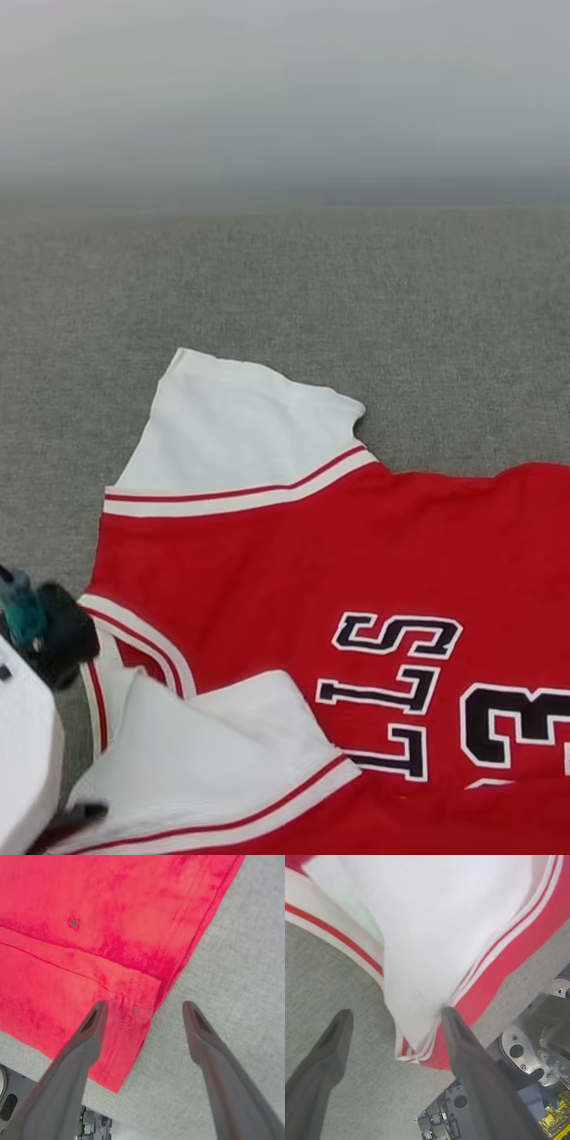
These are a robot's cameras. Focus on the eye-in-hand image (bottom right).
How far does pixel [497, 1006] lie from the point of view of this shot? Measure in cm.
16.9 cm.
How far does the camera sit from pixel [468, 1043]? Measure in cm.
8.5 cm.
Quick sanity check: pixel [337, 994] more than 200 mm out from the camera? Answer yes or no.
No.
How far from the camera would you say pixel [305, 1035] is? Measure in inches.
4.9 in.
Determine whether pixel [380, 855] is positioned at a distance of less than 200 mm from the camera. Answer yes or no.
Yes.
